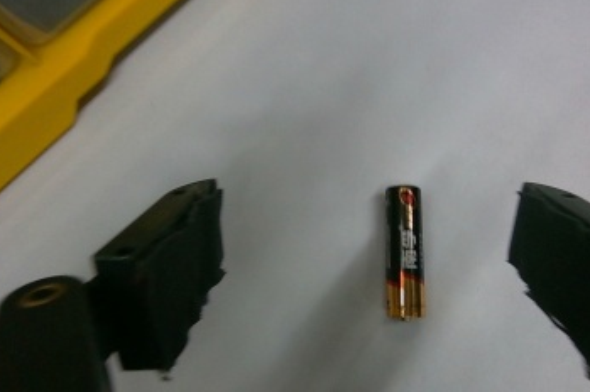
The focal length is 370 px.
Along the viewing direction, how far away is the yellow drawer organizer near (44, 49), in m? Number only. 0.145
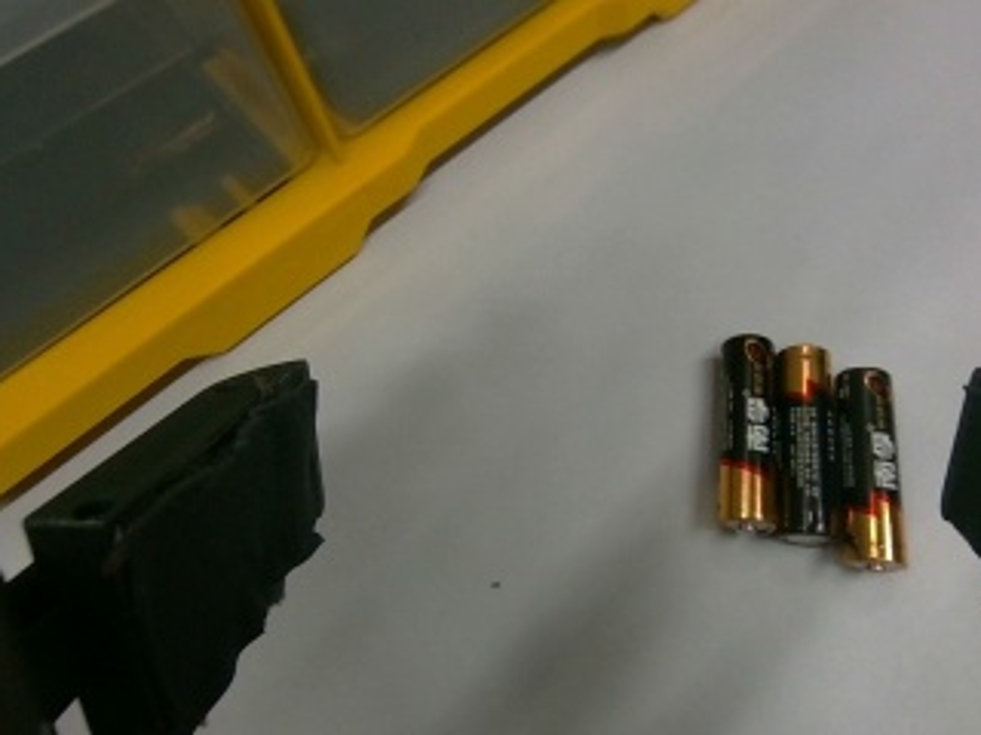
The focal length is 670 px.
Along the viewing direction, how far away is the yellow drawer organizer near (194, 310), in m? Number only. 0.171
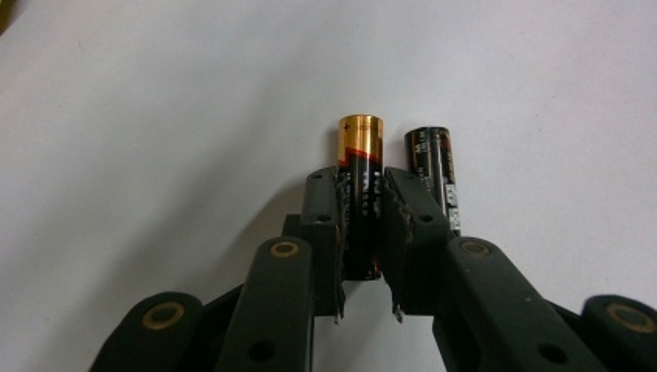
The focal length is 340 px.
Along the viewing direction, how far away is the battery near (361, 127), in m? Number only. 0.090
